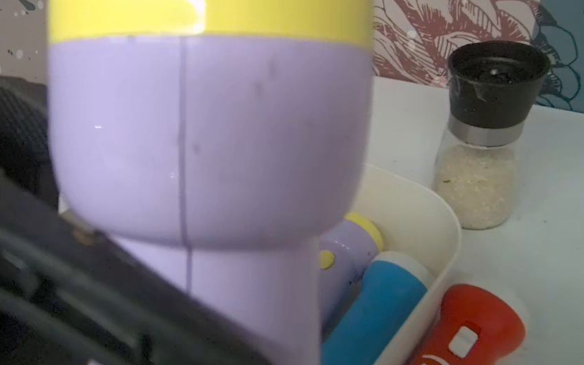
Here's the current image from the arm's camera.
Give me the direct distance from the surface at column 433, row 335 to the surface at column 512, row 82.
Around 16.5 centimeters, point to point.
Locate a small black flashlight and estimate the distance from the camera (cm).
I don't see a small black flashlight.
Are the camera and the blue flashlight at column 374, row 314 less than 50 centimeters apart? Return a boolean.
True
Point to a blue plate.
There isn't a blue plate in this view.
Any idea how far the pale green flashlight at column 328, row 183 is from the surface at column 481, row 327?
I don't see any pale green flashlight in this image.
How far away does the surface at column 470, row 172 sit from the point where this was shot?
The depth is 39.2 centimeters.
